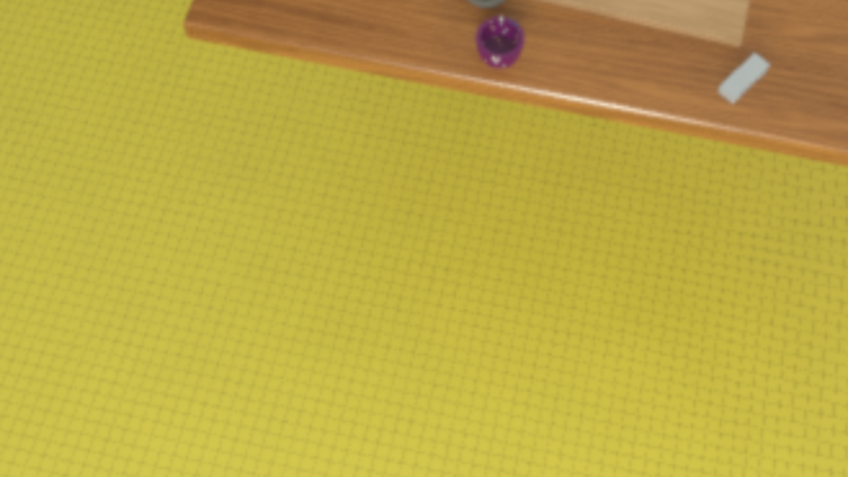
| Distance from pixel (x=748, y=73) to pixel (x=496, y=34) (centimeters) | 24.8 |
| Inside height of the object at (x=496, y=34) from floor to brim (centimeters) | 2.1 |
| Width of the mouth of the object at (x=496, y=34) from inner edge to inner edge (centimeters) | 3.8 |
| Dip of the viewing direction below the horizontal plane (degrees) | 68 |
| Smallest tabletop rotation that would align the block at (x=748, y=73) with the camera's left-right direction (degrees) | 43 |
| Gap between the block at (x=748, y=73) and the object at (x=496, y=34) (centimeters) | 19.2 |
